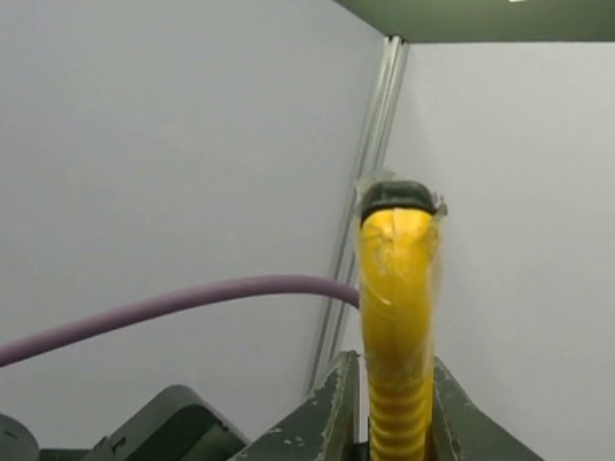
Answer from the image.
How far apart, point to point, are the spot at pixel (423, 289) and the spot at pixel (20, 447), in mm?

Just about 273 millimeters.

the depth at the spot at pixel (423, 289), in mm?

73 millimeters from the camera.

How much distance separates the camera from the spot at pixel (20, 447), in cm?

Its depth is about 29.0 centimeters.

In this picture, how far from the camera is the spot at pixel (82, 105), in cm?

Depth: 68.5 centimeters.

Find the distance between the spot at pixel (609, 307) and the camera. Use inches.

The spot at pixel (609, 307) sits about 27.7 inches away.

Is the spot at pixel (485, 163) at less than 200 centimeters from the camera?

yes

